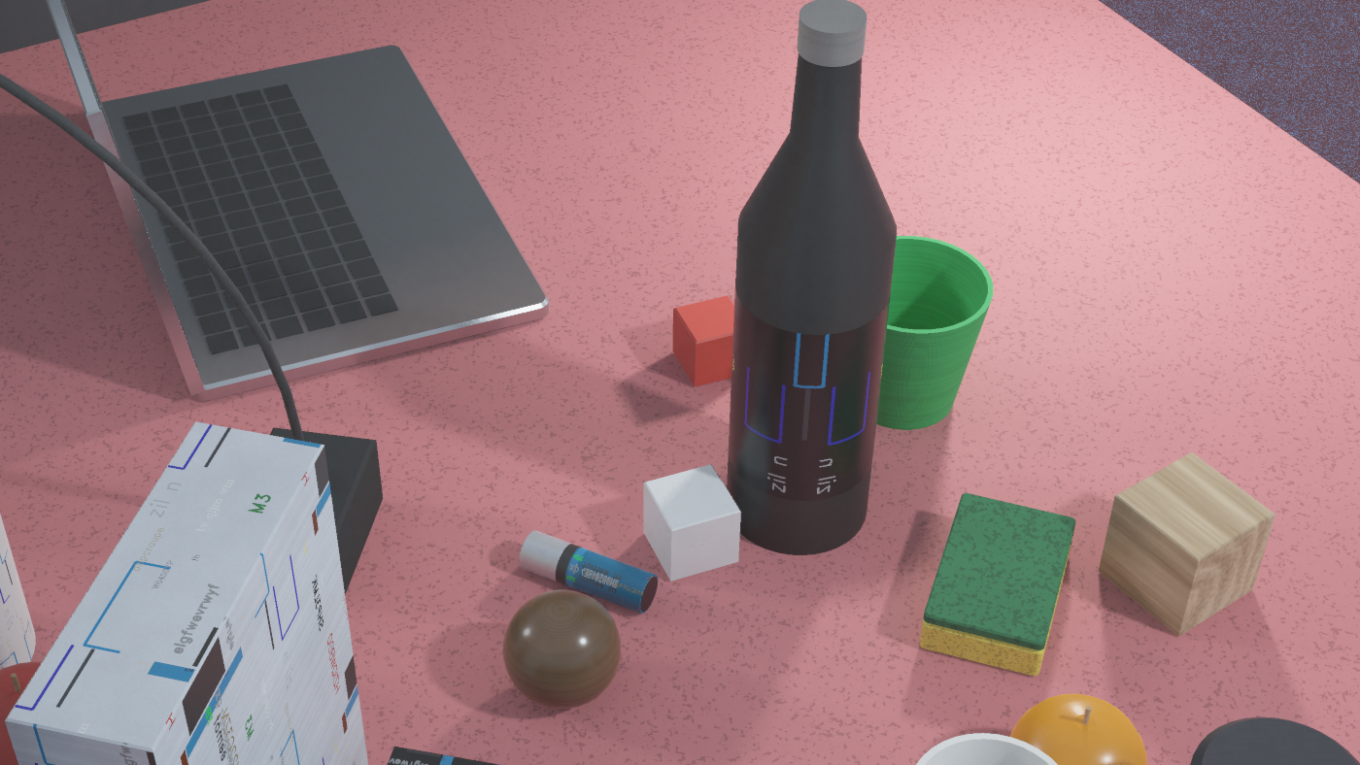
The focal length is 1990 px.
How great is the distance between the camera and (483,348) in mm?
1170

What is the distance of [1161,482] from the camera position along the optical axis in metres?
1.011

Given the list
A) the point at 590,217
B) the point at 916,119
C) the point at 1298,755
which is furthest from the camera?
the point at 916,119

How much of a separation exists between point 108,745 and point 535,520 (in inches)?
16.34

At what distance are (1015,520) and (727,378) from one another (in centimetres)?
20.3

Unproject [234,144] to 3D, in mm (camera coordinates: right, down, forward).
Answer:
(-291, -156, 1302)

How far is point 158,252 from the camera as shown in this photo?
1215 mm

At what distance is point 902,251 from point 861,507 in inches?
6.40

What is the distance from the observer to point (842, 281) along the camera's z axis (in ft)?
3.046

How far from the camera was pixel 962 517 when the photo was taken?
103.2 cm

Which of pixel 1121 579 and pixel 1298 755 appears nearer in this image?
pixel 1298 755

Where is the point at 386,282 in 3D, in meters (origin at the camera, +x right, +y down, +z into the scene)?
(-0.176, -0.060, 1.196)

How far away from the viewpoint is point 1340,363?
46.12 inches

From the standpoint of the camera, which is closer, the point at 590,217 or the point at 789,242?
the point at 789,242

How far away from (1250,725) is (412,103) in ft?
2.440

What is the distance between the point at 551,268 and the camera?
48.37 inches

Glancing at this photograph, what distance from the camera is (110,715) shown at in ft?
2.207
